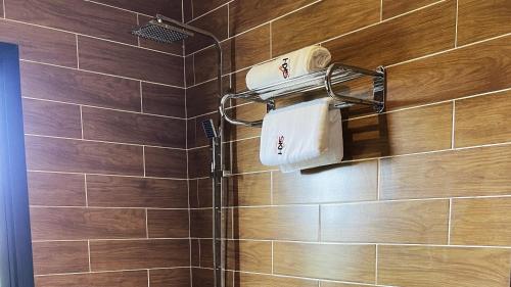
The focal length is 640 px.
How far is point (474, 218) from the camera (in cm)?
208.1
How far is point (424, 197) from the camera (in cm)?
220.0
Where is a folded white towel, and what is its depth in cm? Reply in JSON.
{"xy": [287, 67], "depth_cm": 235.9}
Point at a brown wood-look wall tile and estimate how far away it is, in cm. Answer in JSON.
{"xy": [386, 222], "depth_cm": 229.6}
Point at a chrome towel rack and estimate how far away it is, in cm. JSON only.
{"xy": [314, 85], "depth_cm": 243.6}
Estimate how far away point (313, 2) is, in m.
2.552
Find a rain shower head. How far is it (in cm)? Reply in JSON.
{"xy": [163, 31], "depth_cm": 269.9}
